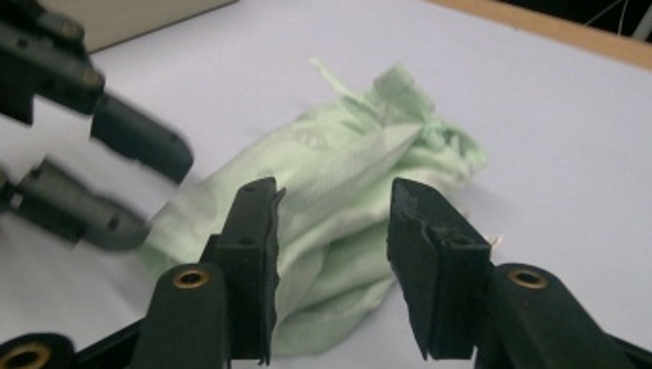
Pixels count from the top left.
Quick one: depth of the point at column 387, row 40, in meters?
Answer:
0.344 meters or so.
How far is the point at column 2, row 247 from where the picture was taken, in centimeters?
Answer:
It's roughly 18.6 centimeters from the lens.
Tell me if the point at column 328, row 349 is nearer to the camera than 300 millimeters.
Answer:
Yes.
